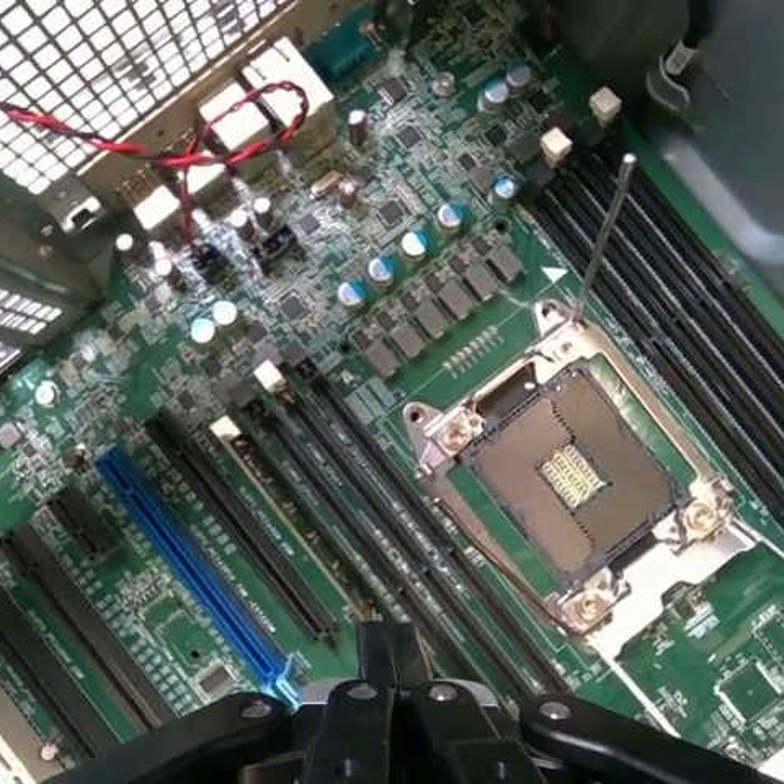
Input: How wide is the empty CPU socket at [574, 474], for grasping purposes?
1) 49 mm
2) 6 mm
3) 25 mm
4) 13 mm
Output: 1
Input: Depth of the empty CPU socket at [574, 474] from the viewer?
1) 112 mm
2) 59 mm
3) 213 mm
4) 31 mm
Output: 3
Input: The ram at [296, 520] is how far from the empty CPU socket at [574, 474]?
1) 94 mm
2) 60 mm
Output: 1
